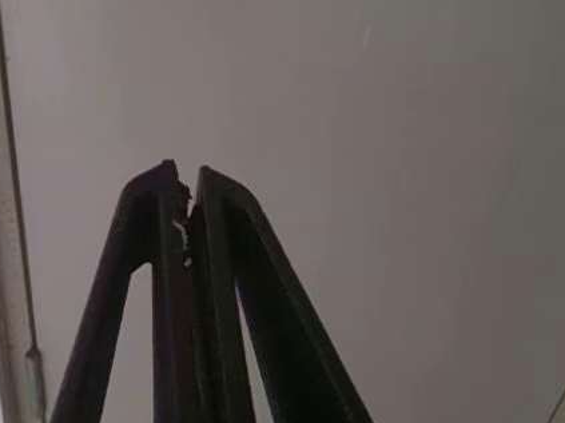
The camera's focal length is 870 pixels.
Of pixel 516,370 and pixel 449,191, nearest the camera position is pixel 449,191.
Pixel 549,200 lies at roughly 710 mm from the camera.
The depth at pixel 189,106 is 651 mm.
Relative to the camera, pixel 513,180 sits at a depth of 697 mm.
In camera coordinates, pixel 0,358 has a depth of 798 mm.
The Euclidean distance from pixel 0,358 to pixel 330,35 measures 436 mm.
